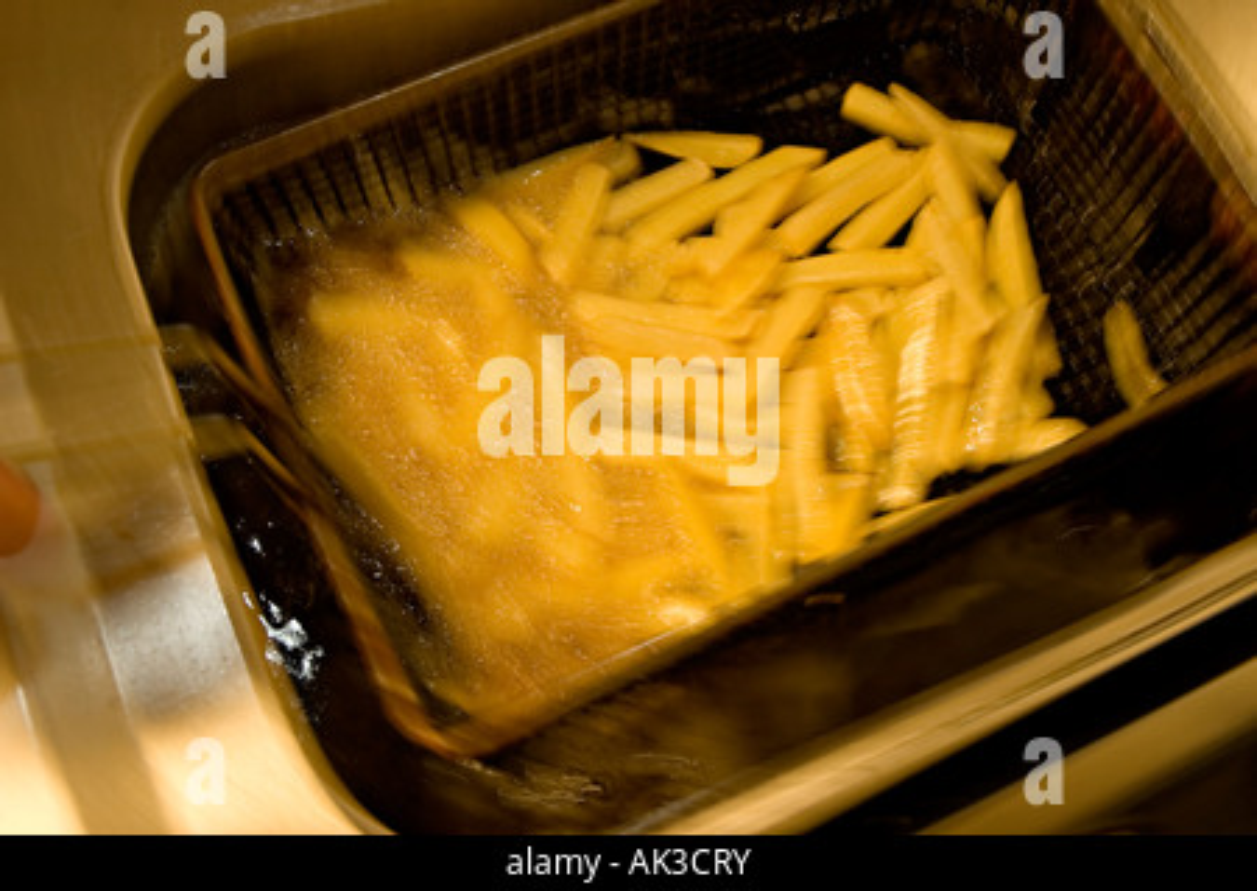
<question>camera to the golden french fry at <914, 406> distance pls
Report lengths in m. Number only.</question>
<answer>0.498</answer>
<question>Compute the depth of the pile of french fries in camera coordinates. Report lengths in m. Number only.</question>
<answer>0.512</answer>
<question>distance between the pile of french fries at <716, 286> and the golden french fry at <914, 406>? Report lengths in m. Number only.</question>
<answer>0.078</answer>
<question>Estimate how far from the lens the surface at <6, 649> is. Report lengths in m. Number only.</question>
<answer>0.406</answer>
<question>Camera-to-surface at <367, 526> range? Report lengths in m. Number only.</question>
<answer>0.475</answer>
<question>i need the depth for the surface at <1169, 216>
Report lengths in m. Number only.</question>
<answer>0.510</answer>
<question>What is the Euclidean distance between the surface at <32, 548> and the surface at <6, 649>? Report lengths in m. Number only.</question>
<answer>0.029</answer>
